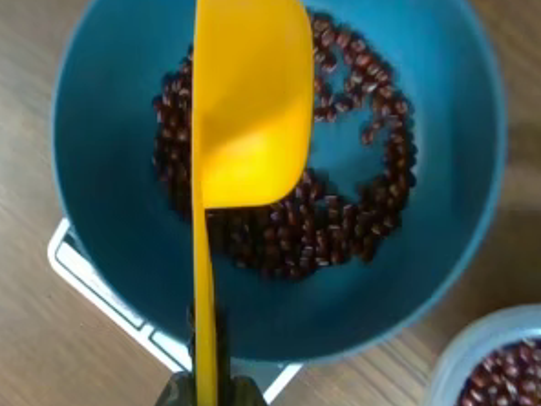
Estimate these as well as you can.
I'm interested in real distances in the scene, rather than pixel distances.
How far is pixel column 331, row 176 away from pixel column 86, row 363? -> 19.8cm
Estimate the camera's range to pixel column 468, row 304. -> 30.7cm
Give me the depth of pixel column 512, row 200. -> 29.7cm
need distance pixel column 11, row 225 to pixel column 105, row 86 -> 15.4cm
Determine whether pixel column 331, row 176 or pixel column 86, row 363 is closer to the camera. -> pixel column 331, row 176
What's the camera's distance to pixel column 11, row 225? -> 35.9cm
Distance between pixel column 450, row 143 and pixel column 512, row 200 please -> 7.4cm
